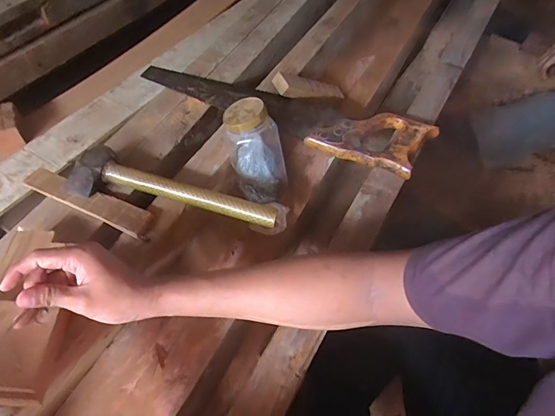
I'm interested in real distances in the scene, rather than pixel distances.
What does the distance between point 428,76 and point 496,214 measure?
585mm

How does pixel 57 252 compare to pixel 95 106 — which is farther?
pixel 95 106

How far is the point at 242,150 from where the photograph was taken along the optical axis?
0.58m

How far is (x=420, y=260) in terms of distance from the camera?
14.59 inches

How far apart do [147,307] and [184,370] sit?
0.365ft

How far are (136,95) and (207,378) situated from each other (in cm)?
66.0

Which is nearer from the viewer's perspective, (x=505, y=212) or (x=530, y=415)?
(x=530, y=415)

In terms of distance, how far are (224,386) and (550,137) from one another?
1.03 metres

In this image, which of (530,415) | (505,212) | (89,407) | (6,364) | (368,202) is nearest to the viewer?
(530,415)

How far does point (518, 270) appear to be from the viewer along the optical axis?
29.6cm

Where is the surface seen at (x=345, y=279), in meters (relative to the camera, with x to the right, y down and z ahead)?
(0.069, 0.073, 0.396)

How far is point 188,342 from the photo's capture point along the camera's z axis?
0.48 m

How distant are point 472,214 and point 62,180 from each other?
3.739 feet

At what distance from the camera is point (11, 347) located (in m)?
0.35

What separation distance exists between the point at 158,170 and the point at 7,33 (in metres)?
0.54

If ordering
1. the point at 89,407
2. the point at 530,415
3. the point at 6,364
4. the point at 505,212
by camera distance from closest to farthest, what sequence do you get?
the point at 530,415, the point at 6,364, the point at 89,407, the point at 505,212

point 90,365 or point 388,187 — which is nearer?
point 90,365

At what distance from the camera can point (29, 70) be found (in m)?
0.85

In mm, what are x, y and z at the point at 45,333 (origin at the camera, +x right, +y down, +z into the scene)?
(-243, 131, 373)

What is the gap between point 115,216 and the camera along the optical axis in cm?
49.6

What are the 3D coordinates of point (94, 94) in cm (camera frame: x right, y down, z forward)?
(-50.2, -31.2, 99.1)

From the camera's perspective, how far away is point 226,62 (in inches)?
28.09

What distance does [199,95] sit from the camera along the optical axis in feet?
2.20
